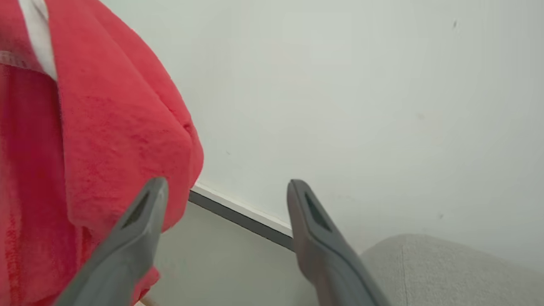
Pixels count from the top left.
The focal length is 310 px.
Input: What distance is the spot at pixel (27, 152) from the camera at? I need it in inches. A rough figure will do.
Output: Roughly 5 inches.
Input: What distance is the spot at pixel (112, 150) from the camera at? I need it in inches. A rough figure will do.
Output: Roughly 5 inches.
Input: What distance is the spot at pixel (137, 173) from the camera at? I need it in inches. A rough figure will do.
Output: Roughly 5 inches.
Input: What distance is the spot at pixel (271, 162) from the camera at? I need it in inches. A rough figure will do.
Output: Roughly 29 inches.
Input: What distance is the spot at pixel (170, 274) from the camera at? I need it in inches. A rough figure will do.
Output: Roughly 26 inches.
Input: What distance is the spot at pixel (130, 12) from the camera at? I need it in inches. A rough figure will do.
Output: Roughly 28 inches.
